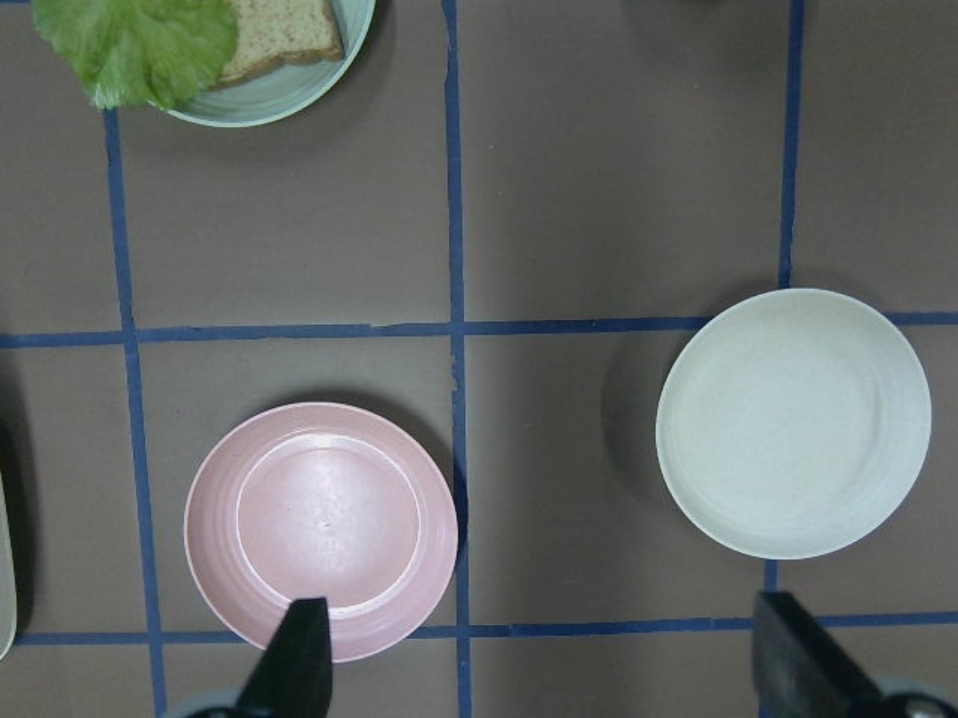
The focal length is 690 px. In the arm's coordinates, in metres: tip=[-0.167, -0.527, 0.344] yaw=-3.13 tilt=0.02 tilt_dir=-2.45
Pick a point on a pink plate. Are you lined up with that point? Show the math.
Pink plate: at (318, 500)
Spot straight below the gripper: (494, 390)
Error right in the image ≈ -0.137 m
Error up in the image ≈ -0.083 m
Image right, in the arm's axes = (cos(yaw), sin(yaw)) = (cos(-3.13), sin(-3.13)) = (-1.000, -0.012)
Image up, in the arm's axes = (-sin(yaw), cos(yaw)) = (0.012, -1.000)
Move = error right × image right + error up × image up = -0.137 × (-1.000, -0.012) + (-0.083) × (0.012, -1.000) = (0.136, 0.085) m
Goal = tip + move = (-0.167, -0.527) + (0.136, 0.085) = (-0.031, -0.442) m
Distance to move = √(0.136² + 0.085²) = 0.160 m
Lined up (within 0.02 m)? 0.160 ≥ 0.02, so no
